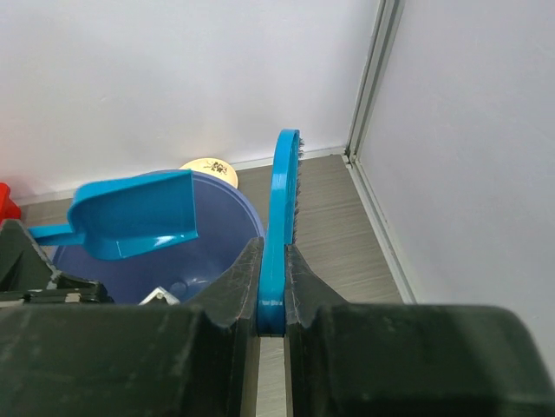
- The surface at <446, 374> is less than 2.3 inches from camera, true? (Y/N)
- Y
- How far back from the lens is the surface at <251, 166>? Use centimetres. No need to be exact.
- 82 centimetres
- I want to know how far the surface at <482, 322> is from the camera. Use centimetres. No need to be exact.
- 3 centimetres
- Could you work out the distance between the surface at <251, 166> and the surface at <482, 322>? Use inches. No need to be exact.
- 31 inches
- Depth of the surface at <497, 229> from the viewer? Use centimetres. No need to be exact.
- 41 centimetres
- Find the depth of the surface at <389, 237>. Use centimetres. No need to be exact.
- 70 centimetres
